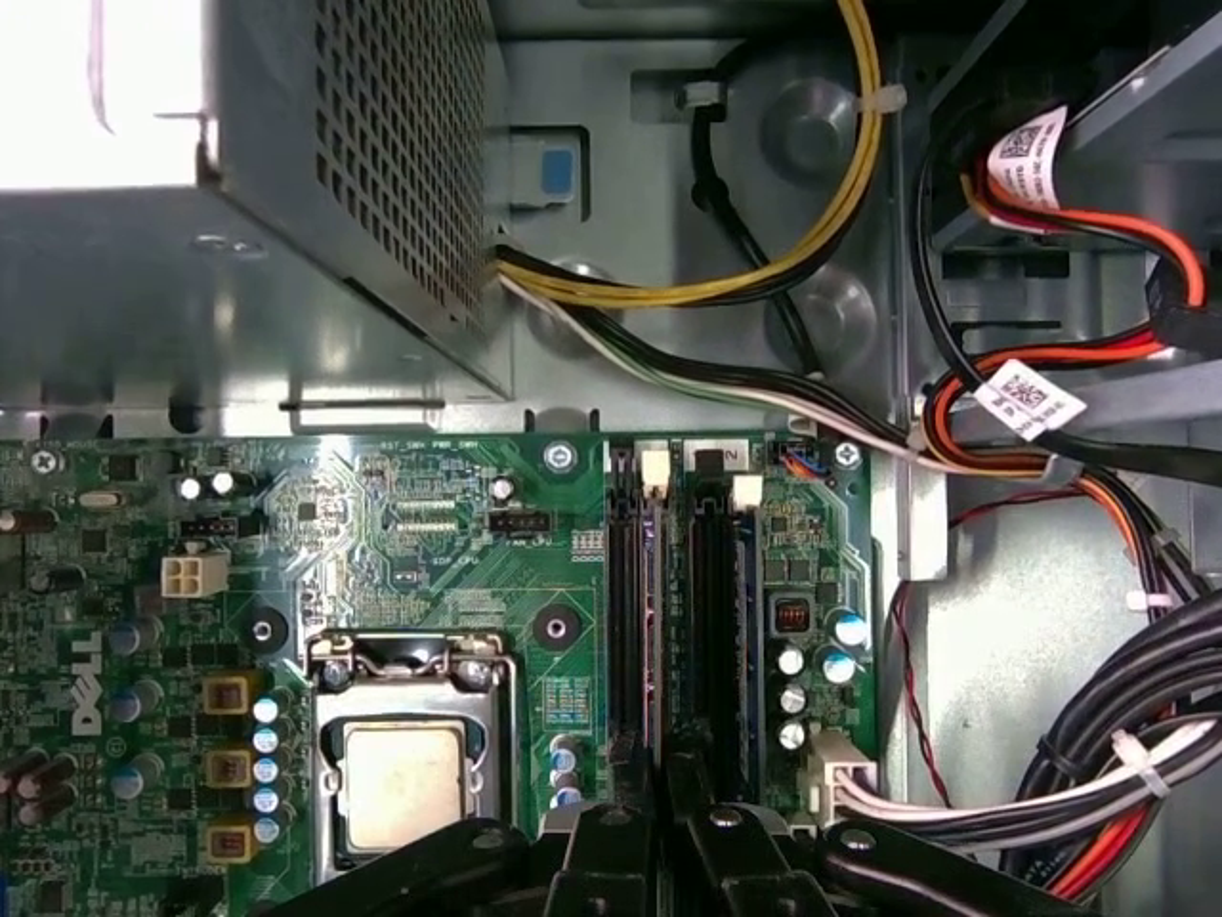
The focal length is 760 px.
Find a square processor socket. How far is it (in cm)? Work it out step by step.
Location: (401, 765)
Edges: (342, 788), (466, 788)
Apparent size = 466 - 342 = 124 px
Real size ≈ 3.1 cm
Depth = focal length * real size / apparent size = 760 * 3.1 / 124 = 19.0 cm
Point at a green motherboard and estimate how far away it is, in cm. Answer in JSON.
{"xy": [214, 602], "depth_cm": 19.3}
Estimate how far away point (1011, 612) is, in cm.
20.6
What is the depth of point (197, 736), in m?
0.192
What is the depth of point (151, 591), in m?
0.189
